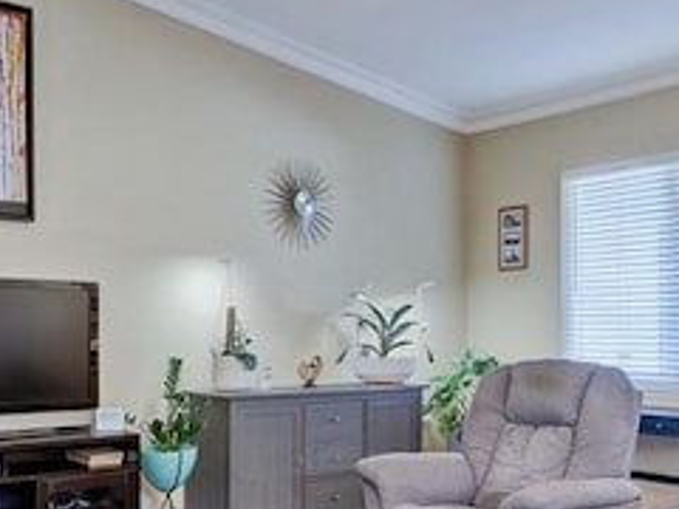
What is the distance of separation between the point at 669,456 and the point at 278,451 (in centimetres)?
238

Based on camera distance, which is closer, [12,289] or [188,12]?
[12,289]

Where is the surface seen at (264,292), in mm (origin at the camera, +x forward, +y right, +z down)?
(4983, -457, 245)

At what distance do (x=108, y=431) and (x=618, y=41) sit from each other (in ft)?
11.6

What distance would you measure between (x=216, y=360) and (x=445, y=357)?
2.10 meters

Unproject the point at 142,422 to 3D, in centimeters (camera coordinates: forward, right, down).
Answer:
(433, -105, 90)

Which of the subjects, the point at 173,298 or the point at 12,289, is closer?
the point at 12,289

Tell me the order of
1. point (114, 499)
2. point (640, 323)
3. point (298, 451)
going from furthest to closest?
point (640, 323) → point (298, 451) → point (114, 499)

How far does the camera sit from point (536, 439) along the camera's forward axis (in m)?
3.63

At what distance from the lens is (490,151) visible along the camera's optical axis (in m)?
6.35

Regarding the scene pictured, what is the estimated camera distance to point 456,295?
6.31 meters

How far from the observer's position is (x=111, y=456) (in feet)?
12.1

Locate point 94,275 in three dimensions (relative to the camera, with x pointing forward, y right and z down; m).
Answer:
(4.24, -1.26, 0.12)

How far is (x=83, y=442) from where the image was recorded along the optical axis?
3624 mm

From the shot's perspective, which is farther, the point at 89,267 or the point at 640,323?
the point at 640,323

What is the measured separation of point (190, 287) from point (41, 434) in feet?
4.18

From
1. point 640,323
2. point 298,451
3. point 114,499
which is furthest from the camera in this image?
point 640,323

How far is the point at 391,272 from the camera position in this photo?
5.83 metres

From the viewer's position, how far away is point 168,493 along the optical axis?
4.30 m

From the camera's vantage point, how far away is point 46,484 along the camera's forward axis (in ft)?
11.4

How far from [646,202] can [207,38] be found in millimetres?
2857

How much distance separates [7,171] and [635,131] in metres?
3.79

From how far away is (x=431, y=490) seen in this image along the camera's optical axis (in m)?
3.49
